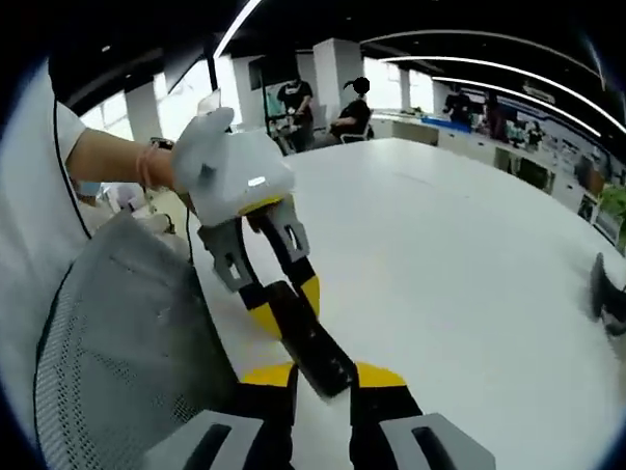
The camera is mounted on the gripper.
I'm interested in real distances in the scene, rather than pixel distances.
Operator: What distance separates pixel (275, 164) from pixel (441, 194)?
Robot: 0.480 m
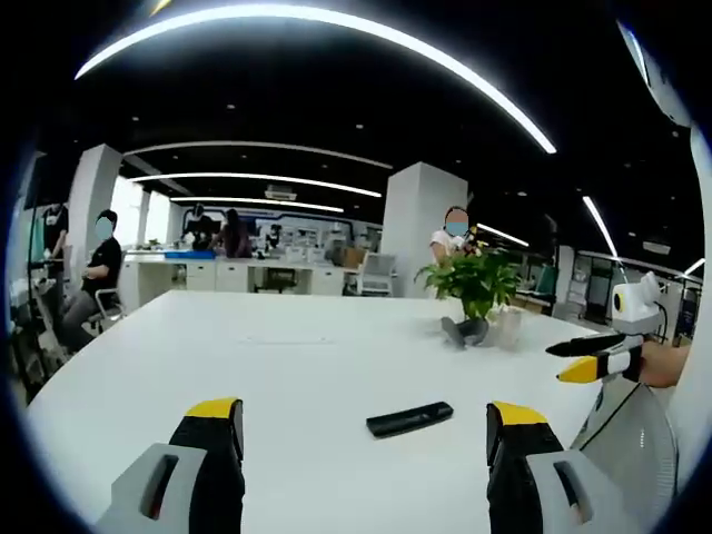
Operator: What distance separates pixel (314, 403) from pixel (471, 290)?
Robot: 0.621 m
